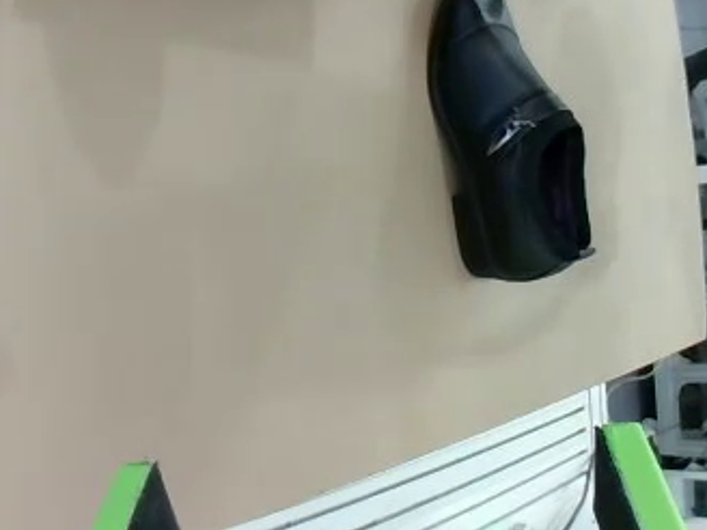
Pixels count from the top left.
Give the depth of the surface at <367, 61> relative to the camera. No need to be exact. Spell it out.
Answer:
Five hundred seventy-five millimetres
Let me check the distance from the surface at <611, 59> to the surface at <417, 70>. No need to be exact. Spell it out.
Answer:
Three hundred forty-six millimetres
What's the range from the camera to the surface at <274, 197>? No need to be exact. Spell it out.
Answer:
Five hundred eleven millimetres
Who is nearer to the camera, the surface at <701, 462> or the surface at <95, 302>?
Answer:
The surface at <95, 302>
For the surface at <684, 307> and the surface at <417, 70>, which is farther from the camera?
Answer:
The surface at <684, 307>
From where this photo was taken, how far away is the surface at <611, 59>? No need to be exact. Spell it out.
Answer:
Eight hundred forty-four millimetres
Quick check: how far is the surface at <701, 462> from the surface at <274, 197>? No need to be exact. Spell it out.
Answer:
Two thousand seven hundred forty millimetres
